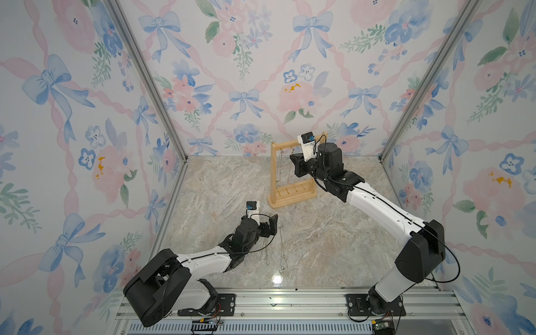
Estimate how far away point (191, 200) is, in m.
1.05
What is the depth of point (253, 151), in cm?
124.0
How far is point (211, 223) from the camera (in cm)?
96.7
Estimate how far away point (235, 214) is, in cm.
99.4
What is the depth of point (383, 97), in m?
0.98
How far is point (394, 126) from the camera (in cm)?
110.7
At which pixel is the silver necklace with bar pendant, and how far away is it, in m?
(281, 150), 0.779 m
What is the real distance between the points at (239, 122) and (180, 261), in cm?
77.5
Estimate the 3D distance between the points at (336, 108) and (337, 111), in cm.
1.7
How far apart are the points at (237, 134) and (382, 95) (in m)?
0.74
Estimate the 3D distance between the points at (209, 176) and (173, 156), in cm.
23.4
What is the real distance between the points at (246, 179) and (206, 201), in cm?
23.3
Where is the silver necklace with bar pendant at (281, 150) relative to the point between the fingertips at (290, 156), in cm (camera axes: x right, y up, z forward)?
-3.6, 1.9, -2.0
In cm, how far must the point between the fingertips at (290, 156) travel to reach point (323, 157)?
20.6
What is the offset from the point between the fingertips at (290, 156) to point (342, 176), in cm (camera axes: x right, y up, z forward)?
13.4, -8.1, -19.3
